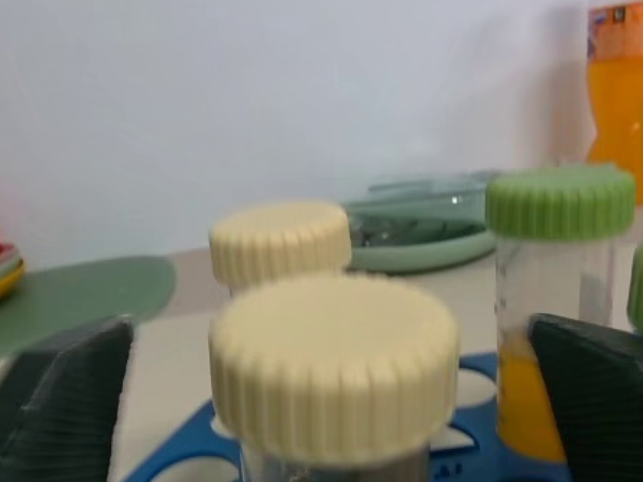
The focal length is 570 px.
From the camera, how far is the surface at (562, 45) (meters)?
0.601
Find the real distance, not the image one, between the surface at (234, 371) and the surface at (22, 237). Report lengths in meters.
0.552
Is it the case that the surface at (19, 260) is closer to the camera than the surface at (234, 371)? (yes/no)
No
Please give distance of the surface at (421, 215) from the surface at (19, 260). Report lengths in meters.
0.351
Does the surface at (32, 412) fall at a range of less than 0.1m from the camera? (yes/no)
Yes
